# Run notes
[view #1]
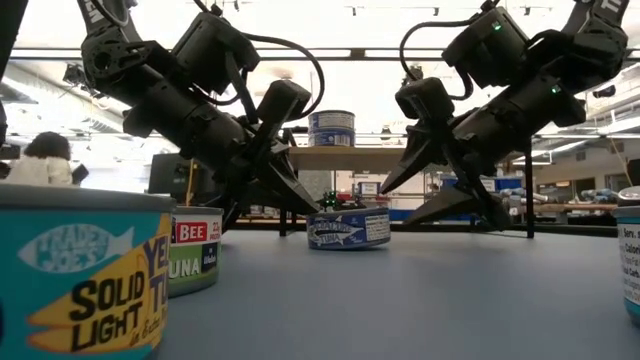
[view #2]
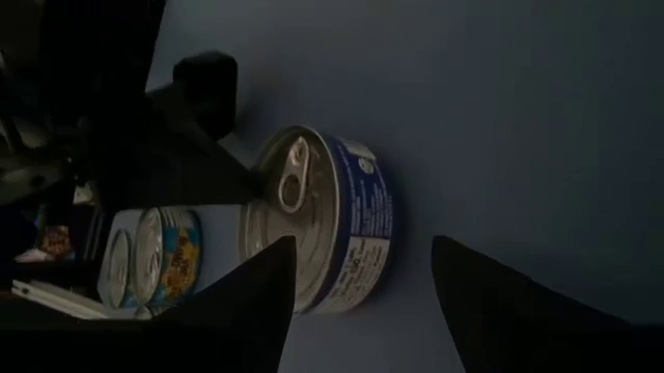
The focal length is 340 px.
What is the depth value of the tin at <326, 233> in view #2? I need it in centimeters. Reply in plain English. Looks like 13.1 centimetres.
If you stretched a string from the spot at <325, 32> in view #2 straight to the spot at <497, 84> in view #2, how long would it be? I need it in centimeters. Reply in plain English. Approximately 11.7 centimetres.
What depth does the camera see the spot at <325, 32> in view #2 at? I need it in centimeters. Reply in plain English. It's 20.5 centimetres away.
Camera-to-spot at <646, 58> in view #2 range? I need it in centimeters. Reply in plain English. That's 9.9 centimetres.
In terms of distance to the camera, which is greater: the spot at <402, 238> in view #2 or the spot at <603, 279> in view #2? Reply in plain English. The spot at <402, 238> in view #2.
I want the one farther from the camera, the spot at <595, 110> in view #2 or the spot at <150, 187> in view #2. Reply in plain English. The spot at <150, 187> in view #2 is more distant.
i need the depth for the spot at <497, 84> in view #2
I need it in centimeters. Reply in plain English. Somewhere near 12.8 centimetres.
